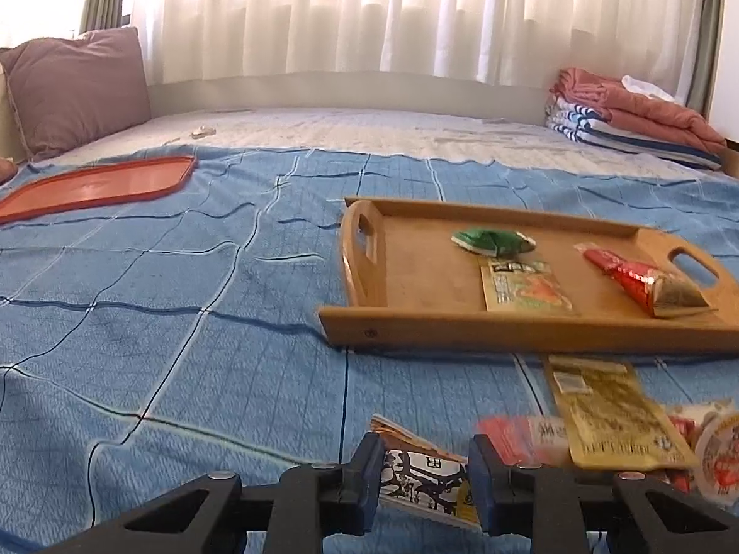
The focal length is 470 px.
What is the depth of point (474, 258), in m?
0.411
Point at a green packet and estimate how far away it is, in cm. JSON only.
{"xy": [492, 240], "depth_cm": 41.0}
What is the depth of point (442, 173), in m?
0.717
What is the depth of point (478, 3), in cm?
134.8
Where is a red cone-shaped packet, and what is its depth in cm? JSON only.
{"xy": [646, 284], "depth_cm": 33.8}
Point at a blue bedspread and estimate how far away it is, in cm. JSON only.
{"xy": [118, 325], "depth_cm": 27.3}
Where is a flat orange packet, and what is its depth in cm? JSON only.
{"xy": [527, 290], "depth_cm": 33.8}
